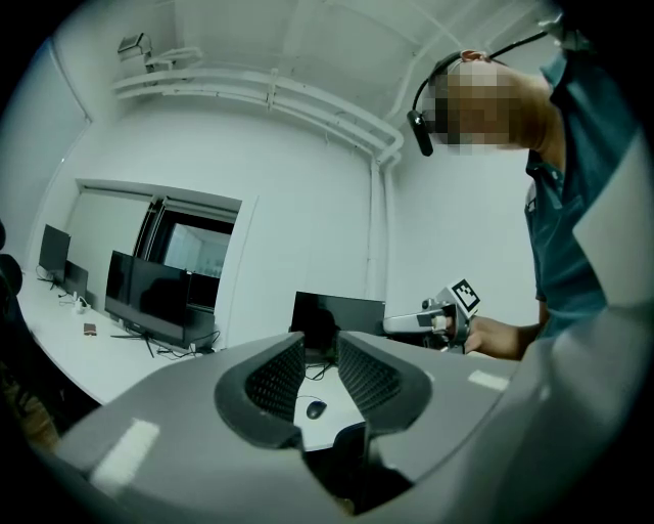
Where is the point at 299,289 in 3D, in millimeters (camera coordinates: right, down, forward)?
(-172, 206, 1068)

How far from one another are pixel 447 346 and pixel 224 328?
1.067 m

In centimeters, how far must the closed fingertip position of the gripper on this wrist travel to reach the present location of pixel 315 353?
87.6

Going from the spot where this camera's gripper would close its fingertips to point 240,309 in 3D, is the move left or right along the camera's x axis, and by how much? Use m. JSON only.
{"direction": "left", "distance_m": 0.542}

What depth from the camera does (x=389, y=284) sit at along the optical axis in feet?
4.150

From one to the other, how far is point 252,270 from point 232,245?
21.7 cm

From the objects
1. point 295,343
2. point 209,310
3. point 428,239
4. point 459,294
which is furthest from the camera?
point 428,239

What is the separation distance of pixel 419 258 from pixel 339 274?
0.669 meters

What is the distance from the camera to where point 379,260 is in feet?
4.416

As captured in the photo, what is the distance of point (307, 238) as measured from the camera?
115.5cm

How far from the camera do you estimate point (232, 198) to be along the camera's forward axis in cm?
97.0

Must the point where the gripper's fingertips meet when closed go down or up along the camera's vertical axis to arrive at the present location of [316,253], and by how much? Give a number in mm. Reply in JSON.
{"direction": "up", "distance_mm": 104}

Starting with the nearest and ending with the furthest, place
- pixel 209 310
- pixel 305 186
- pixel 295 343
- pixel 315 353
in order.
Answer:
pixel 295 343 → pixel 315 353 → pixel 209 310 → pixel 305 186

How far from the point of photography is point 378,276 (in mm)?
1309

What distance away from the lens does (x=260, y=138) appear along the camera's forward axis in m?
1.148

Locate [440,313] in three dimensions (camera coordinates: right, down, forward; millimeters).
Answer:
(186, 86, 205)

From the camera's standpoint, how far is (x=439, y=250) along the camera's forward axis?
0.993 m

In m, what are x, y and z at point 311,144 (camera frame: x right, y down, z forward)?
(-0.134, -1.169, 1.351)

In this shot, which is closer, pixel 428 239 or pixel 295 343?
pixel 295 343

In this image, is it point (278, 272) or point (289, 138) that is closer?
point (278, 272)

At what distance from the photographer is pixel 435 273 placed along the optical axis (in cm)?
98.6

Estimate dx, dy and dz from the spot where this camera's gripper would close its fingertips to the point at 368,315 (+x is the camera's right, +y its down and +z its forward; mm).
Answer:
(278, 310, 840)

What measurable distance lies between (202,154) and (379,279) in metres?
1.863

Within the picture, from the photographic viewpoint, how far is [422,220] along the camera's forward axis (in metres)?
1.178

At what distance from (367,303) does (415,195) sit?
1.117m

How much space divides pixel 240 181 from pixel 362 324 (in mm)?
1348

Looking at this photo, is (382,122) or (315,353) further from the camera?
(382,122)
